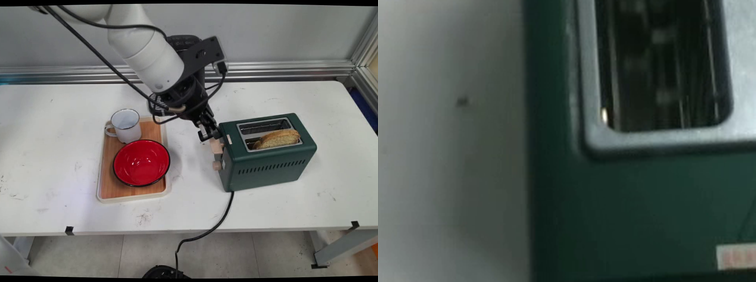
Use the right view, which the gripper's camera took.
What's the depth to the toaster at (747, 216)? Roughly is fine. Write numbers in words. Two hundred twenty-nine millimetres
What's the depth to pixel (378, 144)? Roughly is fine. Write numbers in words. Four hundred nineteen millimetres
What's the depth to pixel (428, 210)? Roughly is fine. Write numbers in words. Four hundred six millimetres
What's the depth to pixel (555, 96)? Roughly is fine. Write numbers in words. Two hundred forty-six millimetres
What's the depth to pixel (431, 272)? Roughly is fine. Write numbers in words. Three hundred ninety-six millimetres
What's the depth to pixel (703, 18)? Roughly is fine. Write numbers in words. Two hundred fifty-eight millimetres
